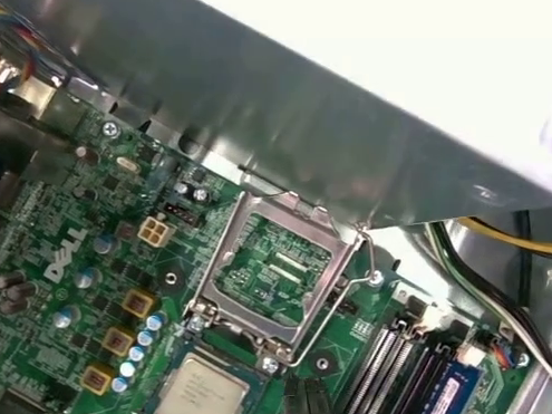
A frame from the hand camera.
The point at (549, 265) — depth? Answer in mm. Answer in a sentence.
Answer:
The point at (549, 265) lies at roughly 202 millimetres from the camera.
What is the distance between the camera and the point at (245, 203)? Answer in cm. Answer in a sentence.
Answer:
From the lens, the point at (245, 203) is about 18 centimetres away.
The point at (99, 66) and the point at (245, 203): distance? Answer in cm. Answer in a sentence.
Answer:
The actual distance between the point at (99, 66) and the point at (245, 203) is close to 7 centimetres.
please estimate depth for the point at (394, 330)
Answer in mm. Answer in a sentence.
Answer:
In this image, the depth of the point at (394, 330) is roughly 180 millimetres.
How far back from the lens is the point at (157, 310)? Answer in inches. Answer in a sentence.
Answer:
The distance between the lens and the point at (157, 310) is 8 inches.
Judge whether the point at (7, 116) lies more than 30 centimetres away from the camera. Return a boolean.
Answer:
false
